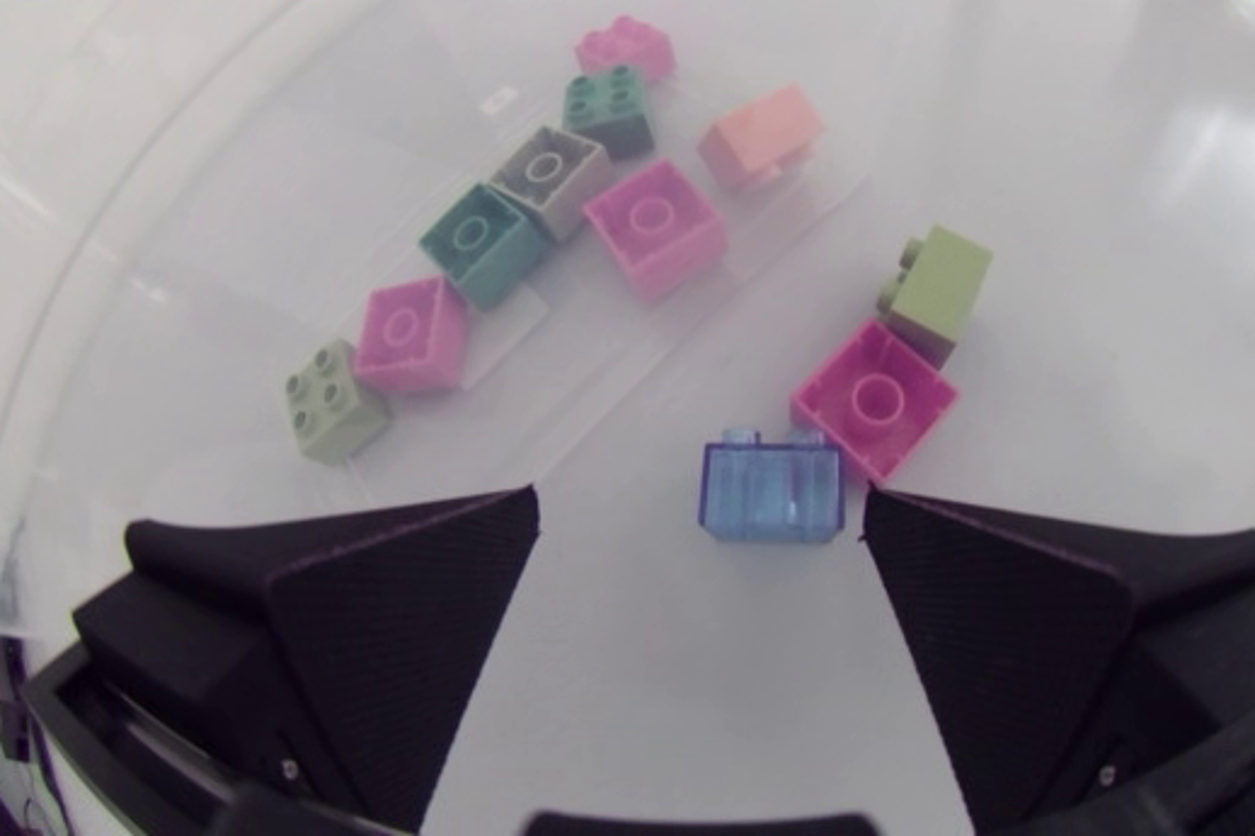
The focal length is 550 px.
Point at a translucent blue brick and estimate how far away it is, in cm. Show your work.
Position in the image: (771, 490)
Opposite edges: (701, 488), (844, 488)
Size in pixels = 844 − 701 = 143 px
Actual size ≈ 3.1 cm
Depth = focal length × actual size / size in pixels = 550 × 3.1 / 143 = 11.9 cm
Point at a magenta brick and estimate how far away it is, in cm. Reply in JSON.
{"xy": [873, 401], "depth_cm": 13.3}
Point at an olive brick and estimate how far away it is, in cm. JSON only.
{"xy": [938, 282], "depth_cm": 12.9}
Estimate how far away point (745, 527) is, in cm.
11.6
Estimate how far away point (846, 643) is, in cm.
12.5
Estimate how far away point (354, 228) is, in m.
0.217
